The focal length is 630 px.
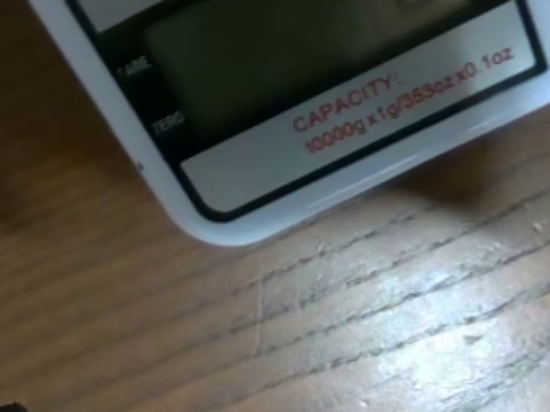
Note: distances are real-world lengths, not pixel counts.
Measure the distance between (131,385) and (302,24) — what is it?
0.092m

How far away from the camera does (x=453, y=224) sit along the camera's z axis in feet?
0.440

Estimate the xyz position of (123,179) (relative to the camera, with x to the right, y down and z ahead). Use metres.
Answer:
(-0.031, -0.005, 0.136)

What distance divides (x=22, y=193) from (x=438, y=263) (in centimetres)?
8.9

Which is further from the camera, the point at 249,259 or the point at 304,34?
the point at 249,259

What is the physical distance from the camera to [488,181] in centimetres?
13.1

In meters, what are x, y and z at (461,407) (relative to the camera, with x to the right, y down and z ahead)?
(0.045, 0.049, 0.147)

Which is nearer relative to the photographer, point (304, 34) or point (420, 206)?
point (304, 34)

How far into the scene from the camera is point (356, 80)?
0.109 m

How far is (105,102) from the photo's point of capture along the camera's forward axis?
0.111 meters

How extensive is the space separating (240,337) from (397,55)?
73mm

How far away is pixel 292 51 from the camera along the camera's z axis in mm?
108

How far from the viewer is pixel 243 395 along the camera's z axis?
149 millimetres

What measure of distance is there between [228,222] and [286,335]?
1.47 inches

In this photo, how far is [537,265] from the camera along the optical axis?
13.6 centimetres

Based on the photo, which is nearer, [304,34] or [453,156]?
[304,34]

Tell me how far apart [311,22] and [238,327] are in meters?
0.071

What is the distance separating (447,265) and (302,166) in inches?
1.76

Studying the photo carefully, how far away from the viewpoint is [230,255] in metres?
0.139

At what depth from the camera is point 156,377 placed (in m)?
0.148

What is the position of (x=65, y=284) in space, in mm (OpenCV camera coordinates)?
(-45, 17, 143)
